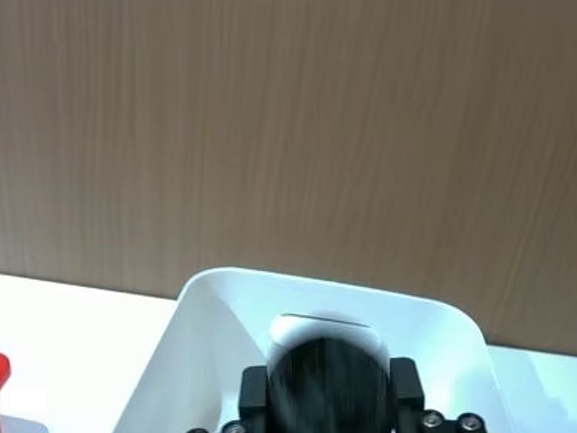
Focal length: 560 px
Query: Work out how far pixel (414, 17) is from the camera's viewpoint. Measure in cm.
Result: roughly 40.3 cm
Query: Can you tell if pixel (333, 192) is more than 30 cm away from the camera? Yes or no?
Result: yes
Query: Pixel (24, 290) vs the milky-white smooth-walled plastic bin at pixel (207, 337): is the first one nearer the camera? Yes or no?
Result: no
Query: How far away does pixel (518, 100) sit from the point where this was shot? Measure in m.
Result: roughly 0.423 m
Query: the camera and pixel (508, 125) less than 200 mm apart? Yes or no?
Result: no
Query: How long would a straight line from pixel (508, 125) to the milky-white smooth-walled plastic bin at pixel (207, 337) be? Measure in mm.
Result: roughly 280 mm
